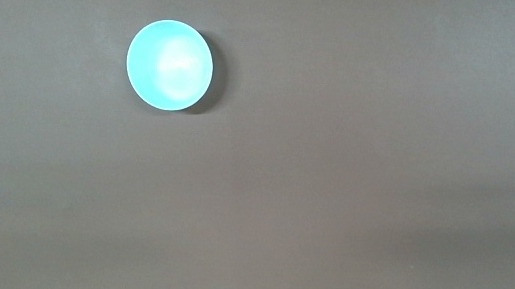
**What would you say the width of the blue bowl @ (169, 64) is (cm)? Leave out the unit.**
12.0

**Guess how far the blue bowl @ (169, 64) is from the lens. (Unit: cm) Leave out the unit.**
56.5

